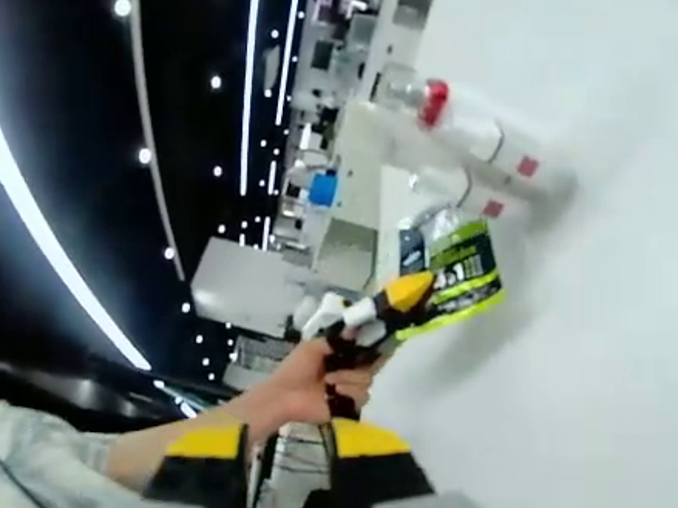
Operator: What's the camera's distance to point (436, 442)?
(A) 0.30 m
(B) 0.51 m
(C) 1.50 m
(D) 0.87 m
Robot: A
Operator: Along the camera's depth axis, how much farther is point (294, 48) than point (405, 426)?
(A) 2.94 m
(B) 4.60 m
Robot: B
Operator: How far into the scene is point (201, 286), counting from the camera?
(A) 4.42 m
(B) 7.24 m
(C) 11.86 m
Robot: A
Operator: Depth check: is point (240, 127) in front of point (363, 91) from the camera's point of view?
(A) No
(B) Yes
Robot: A
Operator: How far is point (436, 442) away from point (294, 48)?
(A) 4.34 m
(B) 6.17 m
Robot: B
